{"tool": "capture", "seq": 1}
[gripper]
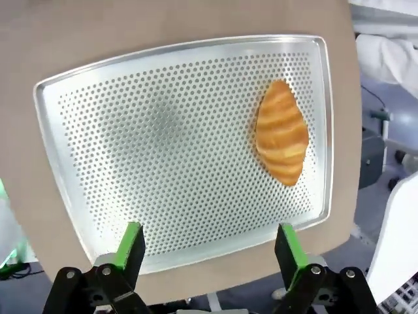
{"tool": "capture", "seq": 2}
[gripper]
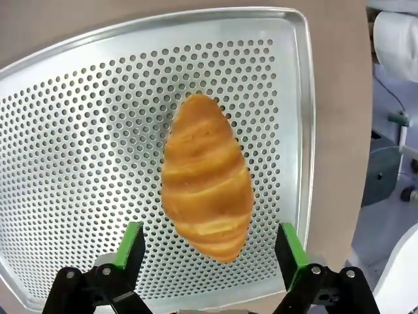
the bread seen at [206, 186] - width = 6.5 cm
